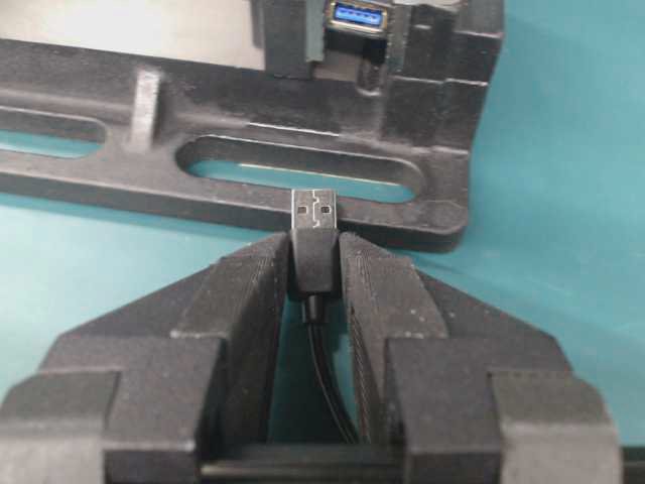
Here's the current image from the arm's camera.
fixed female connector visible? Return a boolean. True
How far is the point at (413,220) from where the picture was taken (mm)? Its depth is about 186 millimeters.
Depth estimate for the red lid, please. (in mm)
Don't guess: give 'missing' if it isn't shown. missing
